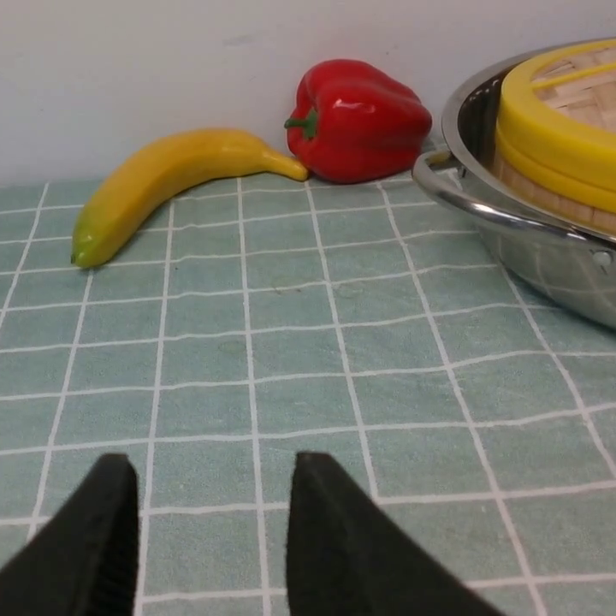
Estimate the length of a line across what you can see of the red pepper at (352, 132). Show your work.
Physical size ≈ 8.2 cm
Edges: (328, 180), (383, 72)
Size in the image = sqrt((383 - 328)^2 + (180 - 72)^2) = 121 px
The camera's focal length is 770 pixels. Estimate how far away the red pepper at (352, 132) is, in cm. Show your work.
Depth = focal length * physical size / size in the image = 770 * 8.2 / 121 = 52.2 cm
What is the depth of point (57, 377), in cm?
40.4
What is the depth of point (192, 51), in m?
0.560
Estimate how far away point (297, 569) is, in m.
0.109
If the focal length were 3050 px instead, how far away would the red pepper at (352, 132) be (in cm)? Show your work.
Depth = focal length * physical size / size in the image = 3050 * 8.2 / 121 = 206.7 cm
